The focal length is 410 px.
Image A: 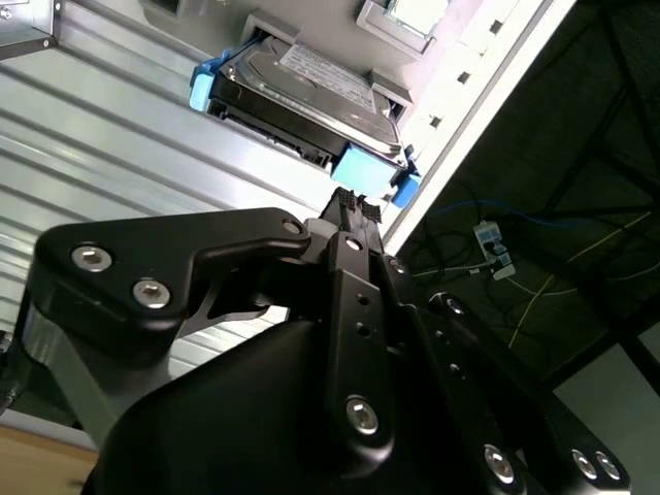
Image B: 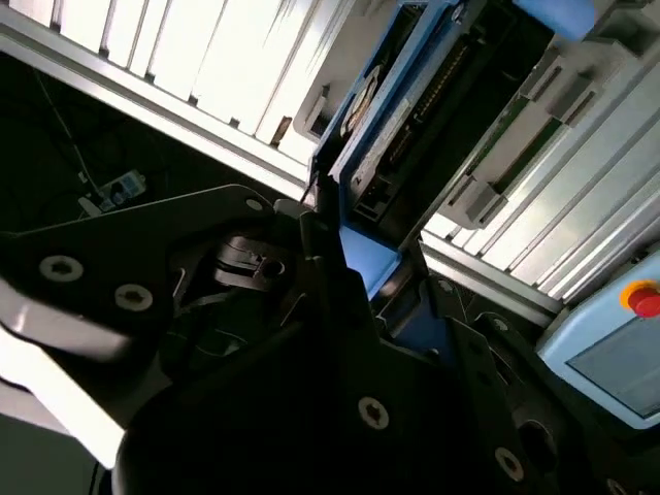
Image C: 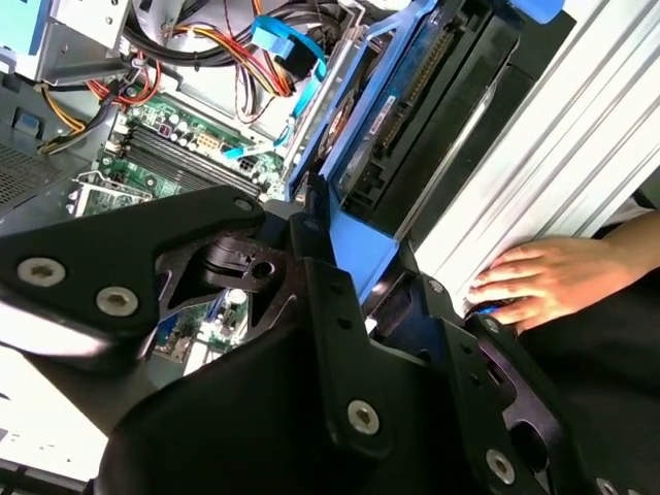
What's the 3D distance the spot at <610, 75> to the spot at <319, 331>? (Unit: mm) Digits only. 474
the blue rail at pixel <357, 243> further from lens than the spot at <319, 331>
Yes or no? Yes.
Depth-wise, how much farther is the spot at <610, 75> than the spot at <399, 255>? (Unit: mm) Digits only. 272
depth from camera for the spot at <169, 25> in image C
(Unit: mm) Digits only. 311
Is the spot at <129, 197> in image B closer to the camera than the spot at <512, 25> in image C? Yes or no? No.
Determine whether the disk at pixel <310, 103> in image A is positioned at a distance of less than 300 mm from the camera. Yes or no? Yes.
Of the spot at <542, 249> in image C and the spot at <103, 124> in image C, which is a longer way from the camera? spot at <542, 249> in image C
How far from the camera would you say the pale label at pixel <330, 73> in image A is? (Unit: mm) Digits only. 260
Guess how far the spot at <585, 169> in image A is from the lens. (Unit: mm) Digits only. 1182
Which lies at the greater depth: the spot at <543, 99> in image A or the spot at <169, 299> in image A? spot at <543, 99> in image A
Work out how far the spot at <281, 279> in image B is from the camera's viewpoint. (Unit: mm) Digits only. 109
